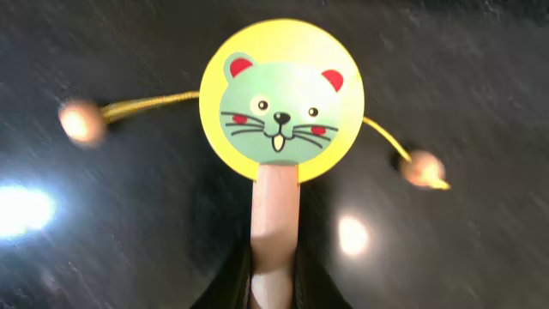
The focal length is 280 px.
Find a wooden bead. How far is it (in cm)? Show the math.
Position in the image: (81, 117)
Opposite edges: (74, 100), (92, 146)
Apparent size = sqrt((92 - 74)**2 + (146 - 100)**2) = 49 px
Actual size ~ 1.6 cm
Distance from the camera = focal length * actual size / apparent size = 280 * 1.6 / 49 = 9.1 cm
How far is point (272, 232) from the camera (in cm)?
7.5
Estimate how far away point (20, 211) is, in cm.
9.8
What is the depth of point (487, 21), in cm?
9.4
